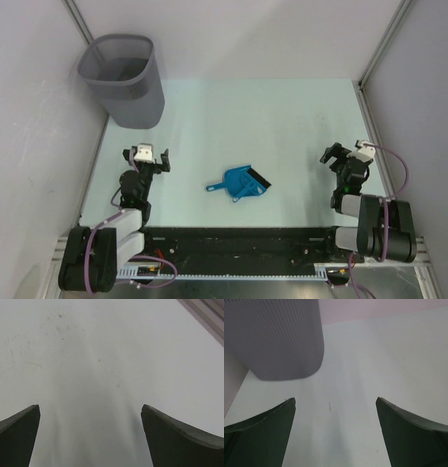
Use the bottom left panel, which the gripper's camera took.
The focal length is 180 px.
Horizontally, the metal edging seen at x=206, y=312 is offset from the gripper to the right.
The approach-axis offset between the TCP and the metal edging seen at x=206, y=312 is 6 in.
